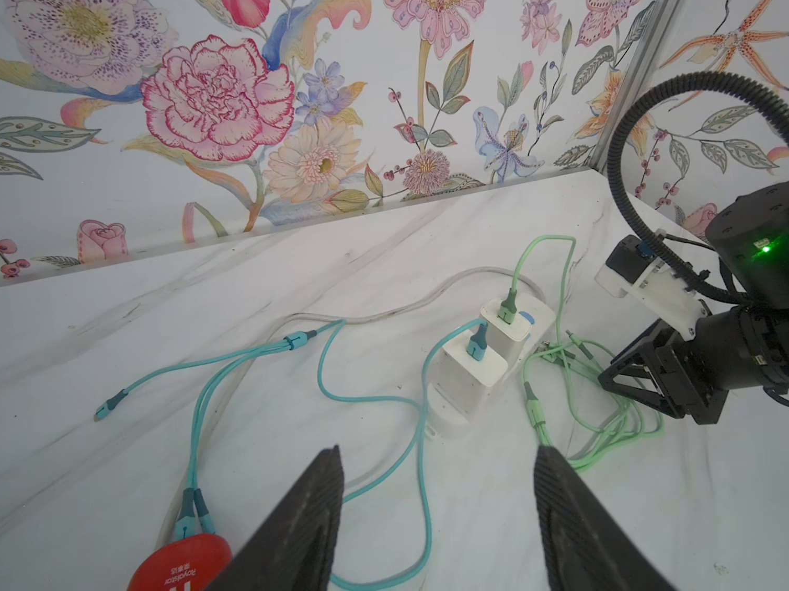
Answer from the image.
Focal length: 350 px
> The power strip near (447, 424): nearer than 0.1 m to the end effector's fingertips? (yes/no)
No
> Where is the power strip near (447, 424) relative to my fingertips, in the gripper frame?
0.006 m to the right, 0.168 m down, 0.158 m forward
